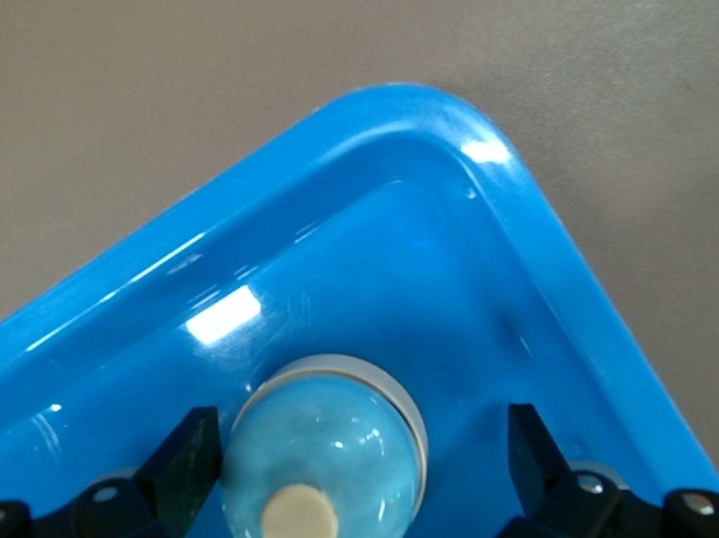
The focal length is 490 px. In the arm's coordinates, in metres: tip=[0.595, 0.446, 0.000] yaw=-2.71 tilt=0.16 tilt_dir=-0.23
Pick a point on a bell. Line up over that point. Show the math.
Bell: pixel (329, 449)
Where the gripper would land: (362, 414)
Error right in the picture ≈ -0.002 m
Error up in the picture ≈ 0.002 m
Picture right, in the arm's axes = (cos(yaw), sin(yaw)) = (cos(-2.71), sin(-2.71)) = (-0.908, -0.418)
Picture up, in the arm's axes = (-sin(yaw), cos(yaw)) = (0.418, -0.908)
Move = error right × picture right + error up × picture up = -0.002 × (-0.908, -0.418) + 0.002 × (0.418, -0.908) = (0.003, -0.001) m
Goal = tip + move = (0.595, 0.446) + (0.003, -0.001) = (0.598, 0.445) m
Distance to move = √(0.003² + (-0.001)²) = 0.003 m
Lined up to begin with (within 0.02 m)? 0.003 < 0.02, so yes
